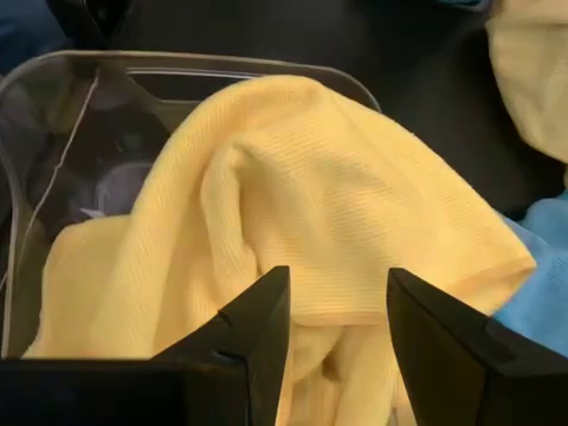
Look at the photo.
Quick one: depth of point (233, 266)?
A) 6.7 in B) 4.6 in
A) 6.7 in
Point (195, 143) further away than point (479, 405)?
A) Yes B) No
A) Yes
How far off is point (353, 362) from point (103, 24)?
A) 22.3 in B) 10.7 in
B) 10.7 in
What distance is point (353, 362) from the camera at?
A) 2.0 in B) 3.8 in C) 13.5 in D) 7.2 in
D) 7.2 in
